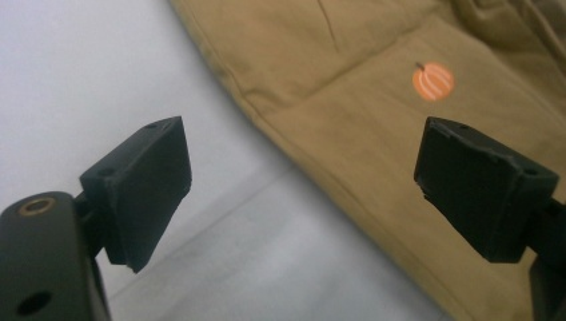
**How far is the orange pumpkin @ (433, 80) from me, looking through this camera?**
Maybe 17 cm.

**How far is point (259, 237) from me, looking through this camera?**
Maybe 13 cm.

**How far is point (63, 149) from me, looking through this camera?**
Maybe 14 cm.

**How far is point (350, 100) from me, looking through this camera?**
Maybe 16 cm.

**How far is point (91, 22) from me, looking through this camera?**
Maybe 17 cm.

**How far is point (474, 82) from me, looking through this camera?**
Maybe 17 cm.

